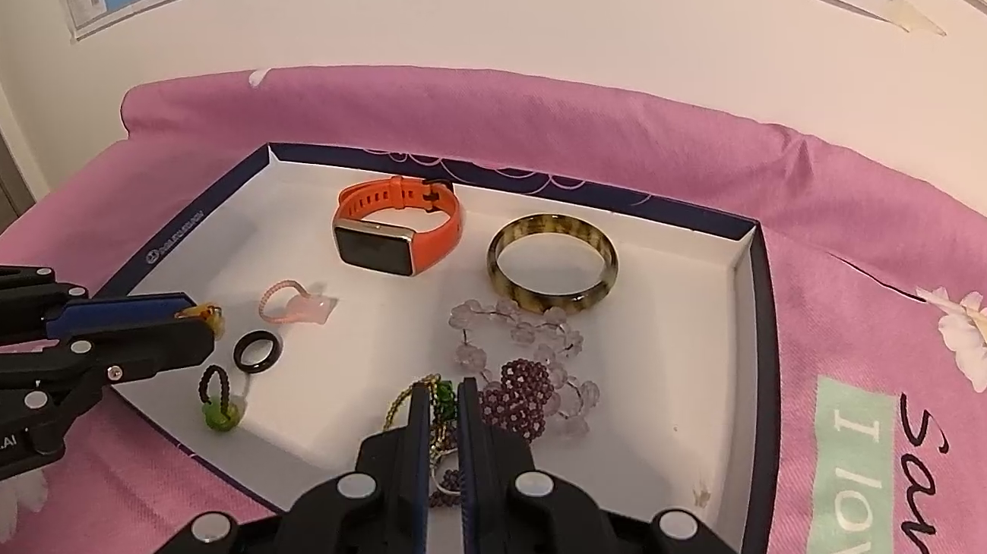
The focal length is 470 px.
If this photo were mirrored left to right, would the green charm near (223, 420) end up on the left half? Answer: No
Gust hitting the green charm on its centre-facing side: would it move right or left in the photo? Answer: Left
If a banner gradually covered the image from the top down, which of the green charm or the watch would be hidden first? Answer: The watch
